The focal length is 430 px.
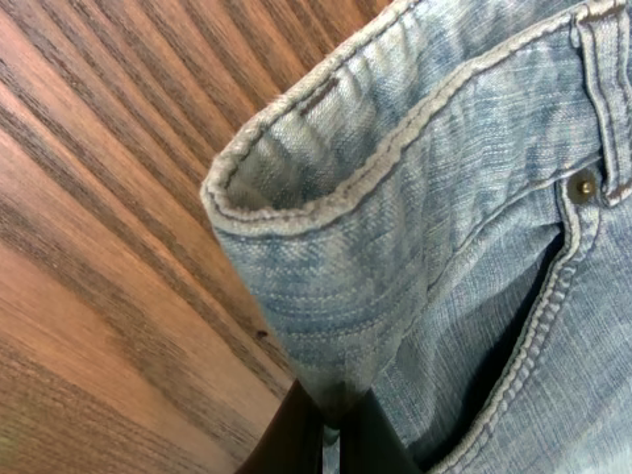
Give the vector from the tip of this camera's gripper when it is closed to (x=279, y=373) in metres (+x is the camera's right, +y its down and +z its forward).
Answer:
(-0.015, 0.011, 0.046)

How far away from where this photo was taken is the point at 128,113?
10.2cm

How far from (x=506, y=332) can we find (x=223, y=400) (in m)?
0.099

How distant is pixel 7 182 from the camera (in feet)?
0.343

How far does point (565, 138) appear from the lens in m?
0.117

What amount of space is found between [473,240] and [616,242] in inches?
2.04

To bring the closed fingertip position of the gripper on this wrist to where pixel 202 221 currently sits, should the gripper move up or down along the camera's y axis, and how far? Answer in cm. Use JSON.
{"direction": "up", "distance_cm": 3.8}

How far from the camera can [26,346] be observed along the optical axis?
0.405ft

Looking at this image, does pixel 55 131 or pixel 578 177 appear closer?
pixel 55 131

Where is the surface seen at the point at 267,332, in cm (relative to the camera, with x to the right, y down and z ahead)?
(-1.5, 3.0, 13.4)

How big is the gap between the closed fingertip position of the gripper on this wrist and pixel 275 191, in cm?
4.7

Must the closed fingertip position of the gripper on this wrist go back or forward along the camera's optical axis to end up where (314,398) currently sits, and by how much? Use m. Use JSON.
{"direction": "back", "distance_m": 0.018}

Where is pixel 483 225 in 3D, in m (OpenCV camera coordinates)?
(0.049, -0.003, 0.123)

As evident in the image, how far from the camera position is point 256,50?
0.330 feet

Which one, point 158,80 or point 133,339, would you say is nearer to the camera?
point 158,80

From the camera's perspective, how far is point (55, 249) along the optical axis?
0.113 meters

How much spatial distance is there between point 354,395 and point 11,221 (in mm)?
94

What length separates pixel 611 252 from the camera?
0.134m

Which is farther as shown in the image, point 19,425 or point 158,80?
point 19,425

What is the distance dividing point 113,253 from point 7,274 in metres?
0.027

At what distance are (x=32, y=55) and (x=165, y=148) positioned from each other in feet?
0.106

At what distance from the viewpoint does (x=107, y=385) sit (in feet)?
0.437

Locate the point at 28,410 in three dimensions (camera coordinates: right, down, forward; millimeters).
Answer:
(-87, 53, 133)

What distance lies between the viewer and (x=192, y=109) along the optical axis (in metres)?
0.104

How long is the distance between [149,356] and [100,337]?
15 mm
